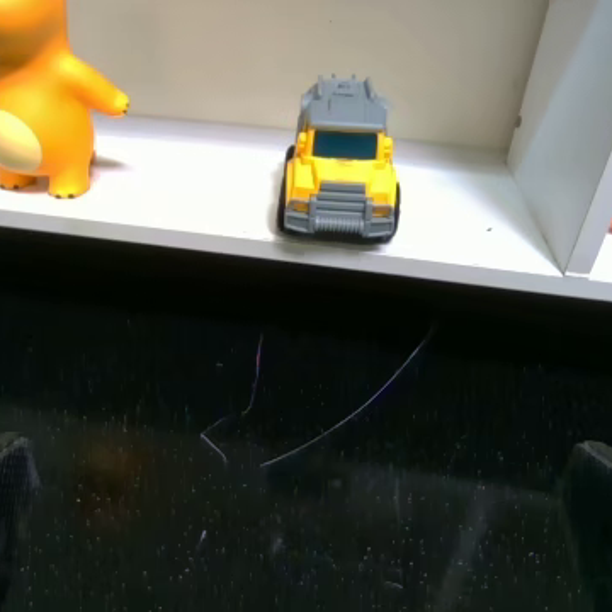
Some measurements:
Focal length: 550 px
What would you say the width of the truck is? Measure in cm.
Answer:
5
